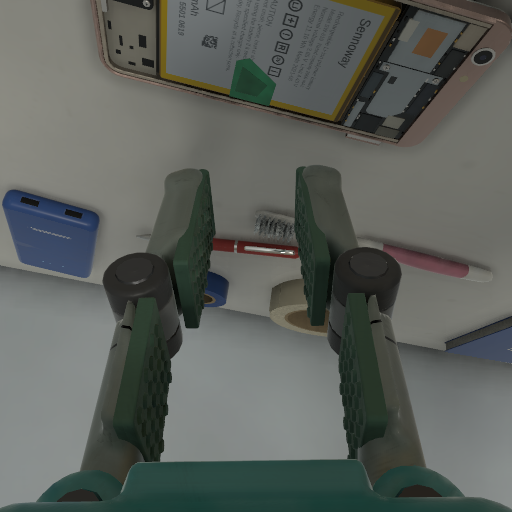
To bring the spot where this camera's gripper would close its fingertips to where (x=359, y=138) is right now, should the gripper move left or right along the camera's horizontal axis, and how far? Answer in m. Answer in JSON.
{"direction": "right", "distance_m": 0.051}

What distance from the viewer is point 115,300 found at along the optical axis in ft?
0.33

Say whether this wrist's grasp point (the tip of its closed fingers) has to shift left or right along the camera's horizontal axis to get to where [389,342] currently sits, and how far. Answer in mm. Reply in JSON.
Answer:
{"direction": "right", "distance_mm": 29}

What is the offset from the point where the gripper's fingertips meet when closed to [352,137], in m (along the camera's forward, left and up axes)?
(0.086, -0.048, 0.049)

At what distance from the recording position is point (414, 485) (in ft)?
0.21

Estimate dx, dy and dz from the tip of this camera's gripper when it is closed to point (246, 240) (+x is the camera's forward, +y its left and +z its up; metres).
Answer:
(0.224, 0.007, 0.004)

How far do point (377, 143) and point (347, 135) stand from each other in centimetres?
1.6

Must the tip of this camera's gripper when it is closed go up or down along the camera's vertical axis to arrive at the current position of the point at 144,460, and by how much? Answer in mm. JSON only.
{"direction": "down", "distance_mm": 46}

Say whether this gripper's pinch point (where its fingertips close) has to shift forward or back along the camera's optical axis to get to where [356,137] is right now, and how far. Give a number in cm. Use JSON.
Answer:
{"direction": "forward", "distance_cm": 8.5}

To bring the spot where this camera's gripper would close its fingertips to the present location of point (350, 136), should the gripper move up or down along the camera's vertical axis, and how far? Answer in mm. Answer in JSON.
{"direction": "up", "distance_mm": 49}

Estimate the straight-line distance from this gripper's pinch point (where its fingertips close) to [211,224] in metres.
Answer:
0.01

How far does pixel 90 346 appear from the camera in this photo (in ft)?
1.67

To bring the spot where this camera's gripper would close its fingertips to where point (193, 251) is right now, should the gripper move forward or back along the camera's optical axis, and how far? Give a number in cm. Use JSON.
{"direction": "back", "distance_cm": 2.2}

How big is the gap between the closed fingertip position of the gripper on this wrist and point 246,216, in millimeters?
188

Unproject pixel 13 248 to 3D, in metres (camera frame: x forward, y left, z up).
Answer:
(0.456, 0.242, 0.007)

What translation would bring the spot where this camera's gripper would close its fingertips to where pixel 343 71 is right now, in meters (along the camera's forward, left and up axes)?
(0.047, -0.036, 0.066)

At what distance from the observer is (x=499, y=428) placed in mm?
568

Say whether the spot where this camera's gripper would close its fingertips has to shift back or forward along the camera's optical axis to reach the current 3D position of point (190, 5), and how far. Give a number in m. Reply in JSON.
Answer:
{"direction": "forward", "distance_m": 0.029}
